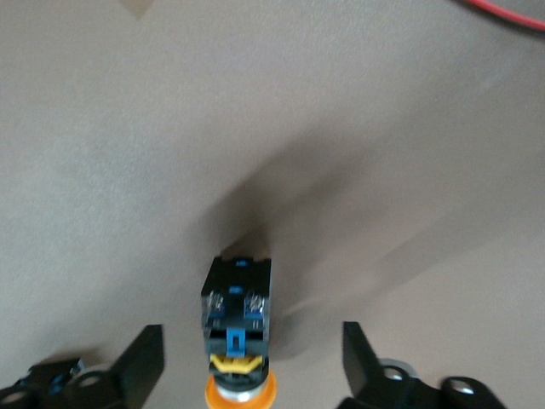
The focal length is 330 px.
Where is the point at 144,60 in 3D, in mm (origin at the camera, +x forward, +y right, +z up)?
(135, -54, 61)

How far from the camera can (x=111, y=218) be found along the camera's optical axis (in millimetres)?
162

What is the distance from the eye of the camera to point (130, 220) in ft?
0.53

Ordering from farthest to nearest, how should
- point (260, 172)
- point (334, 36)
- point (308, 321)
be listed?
point (308, 321) → point (260, 172) → point (334, 36)

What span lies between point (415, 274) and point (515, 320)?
66 mm

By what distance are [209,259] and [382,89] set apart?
11.4 cm

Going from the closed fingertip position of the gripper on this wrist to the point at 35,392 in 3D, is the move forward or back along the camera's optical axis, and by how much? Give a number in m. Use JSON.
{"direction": "back", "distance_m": 0.064}

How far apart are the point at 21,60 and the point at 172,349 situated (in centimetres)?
16.2

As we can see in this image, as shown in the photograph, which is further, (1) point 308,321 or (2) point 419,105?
(1) point 308,321

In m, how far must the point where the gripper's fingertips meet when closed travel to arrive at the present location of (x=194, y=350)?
0.05

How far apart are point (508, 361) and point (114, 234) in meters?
0.23

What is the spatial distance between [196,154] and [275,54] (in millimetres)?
55

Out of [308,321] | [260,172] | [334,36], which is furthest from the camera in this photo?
[308,321]

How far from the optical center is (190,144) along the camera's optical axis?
0.484ft

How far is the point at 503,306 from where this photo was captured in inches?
6.95

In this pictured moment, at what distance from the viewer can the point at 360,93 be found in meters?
0.14

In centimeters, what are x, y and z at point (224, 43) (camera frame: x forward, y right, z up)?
(13.2, -2.0, 6.6)

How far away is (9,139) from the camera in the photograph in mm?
148

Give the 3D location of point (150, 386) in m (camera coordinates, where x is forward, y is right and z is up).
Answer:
(0.139, -0.053, -0.075)

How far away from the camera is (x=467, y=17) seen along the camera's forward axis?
0.415 feet

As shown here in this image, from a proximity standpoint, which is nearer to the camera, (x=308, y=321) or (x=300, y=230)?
(x=300, y=230)

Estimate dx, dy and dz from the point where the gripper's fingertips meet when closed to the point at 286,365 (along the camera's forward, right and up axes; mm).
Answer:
(33, 17, -32)

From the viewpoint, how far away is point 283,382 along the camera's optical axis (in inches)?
7.94

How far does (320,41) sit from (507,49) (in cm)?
7.5

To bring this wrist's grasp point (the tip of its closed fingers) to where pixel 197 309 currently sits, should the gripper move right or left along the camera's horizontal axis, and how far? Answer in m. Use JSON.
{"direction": "left", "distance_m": 0.032}

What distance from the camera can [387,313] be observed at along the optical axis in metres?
0.18
